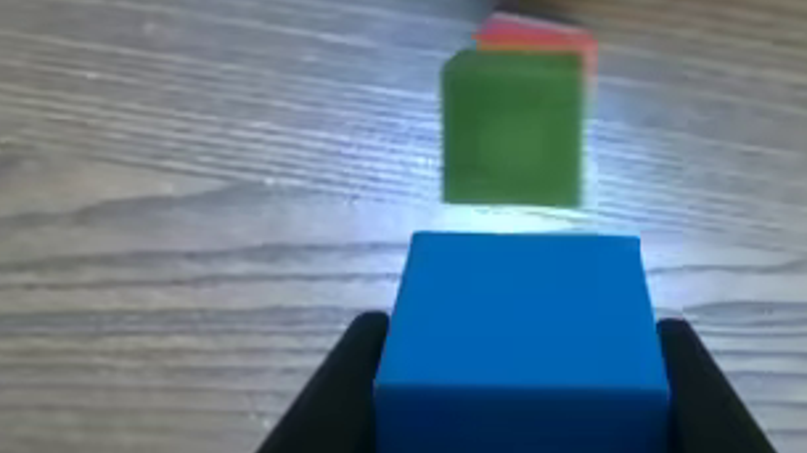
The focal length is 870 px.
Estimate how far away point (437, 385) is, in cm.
7.3
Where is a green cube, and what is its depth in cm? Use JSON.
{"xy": [509, 88], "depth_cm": 18.2}
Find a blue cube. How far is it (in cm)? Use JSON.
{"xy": [522, 398], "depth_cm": 7.2}
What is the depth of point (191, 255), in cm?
27.6
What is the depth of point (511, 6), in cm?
25.6
